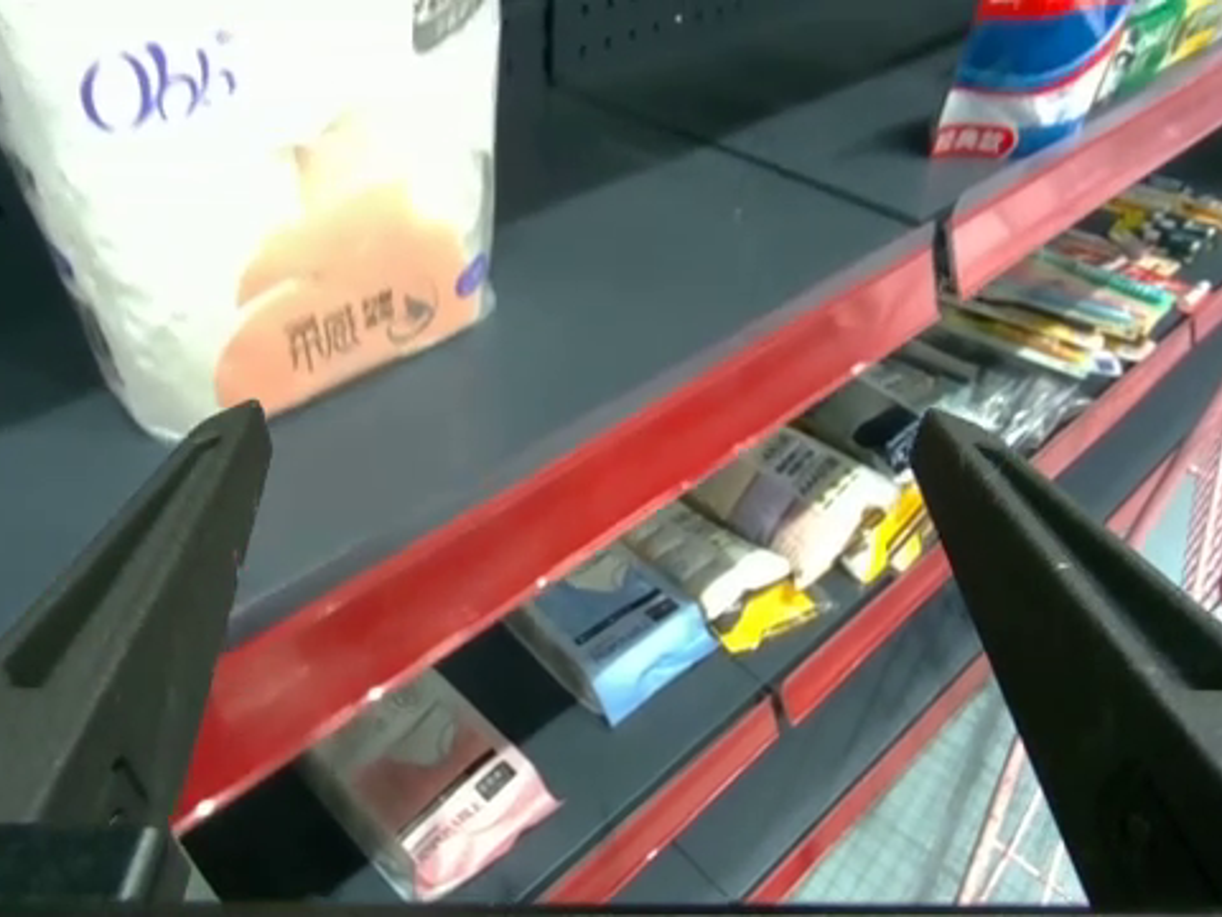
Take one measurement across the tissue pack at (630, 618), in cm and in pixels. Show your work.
Actual span ≈ 12.7 cm
Endpoints: (558, 676), (672, 585)
Span in pixels = √((672 − 558)² + (676 − 585)²) = 146 px
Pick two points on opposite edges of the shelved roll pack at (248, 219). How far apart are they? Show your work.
Actual span ≈ 15.4 cm
Endpoints: (39, 219), (490, 219)
Span in pixels = 490 − 39 = 451 px
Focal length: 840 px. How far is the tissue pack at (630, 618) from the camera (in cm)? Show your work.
Depth = focal length × actual span / span in pixels = 840 × 12.7 / 146 = 73.1 cm
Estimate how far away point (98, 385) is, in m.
0.339
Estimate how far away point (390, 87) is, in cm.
26.9
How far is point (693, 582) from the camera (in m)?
0.742
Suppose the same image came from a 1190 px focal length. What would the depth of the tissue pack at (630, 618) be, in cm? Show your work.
Depth = focal length × actual span / span in pixels = 1190 × 12.7 / 146 = 103.5 cm
